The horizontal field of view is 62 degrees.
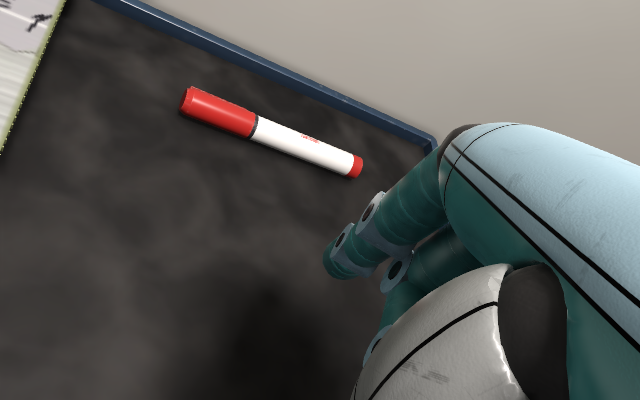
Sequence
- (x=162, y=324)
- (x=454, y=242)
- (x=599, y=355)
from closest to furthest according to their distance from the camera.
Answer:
(x=599, y=355) → (x=454, y=242) → (x=162, y=324)

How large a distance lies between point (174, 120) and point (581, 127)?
35.8cm

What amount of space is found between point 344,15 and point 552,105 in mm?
204

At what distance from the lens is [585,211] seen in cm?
8.5

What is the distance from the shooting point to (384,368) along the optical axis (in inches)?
3.76

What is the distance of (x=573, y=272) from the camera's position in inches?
3.12

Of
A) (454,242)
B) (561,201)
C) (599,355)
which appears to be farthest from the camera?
(454,242)

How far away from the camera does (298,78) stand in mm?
419

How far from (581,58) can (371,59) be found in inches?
6.50

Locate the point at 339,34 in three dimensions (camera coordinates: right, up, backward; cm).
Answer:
(1.4, 12.2, -39.5)

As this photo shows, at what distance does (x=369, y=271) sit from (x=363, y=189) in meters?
0.19

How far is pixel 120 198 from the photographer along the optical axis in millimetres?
289

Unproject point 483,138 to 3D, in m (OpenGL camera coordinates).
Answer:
(0.038, 0.014, -0.125)

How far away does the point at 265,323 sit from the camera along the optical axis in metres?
0.30

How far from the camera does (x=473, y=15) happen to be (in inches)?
15.18

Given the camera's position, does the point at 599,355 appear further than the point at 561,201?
No

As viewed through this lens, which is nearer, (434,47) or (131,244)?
(131,244)

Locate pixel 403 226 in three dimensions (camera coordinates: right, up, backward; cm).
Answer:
(2.7, -0.9, -17.3)

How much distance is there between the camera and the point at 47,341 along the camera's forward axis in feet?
0.77

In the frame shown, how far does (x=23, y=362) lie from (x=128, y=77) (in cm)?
18.4

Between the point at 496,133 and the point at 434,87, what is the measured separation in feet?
1.08

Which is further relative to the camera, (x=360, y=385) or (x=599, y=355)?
(x=360, y=385)

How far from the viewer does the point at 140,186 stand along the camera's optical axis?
0.985 ft
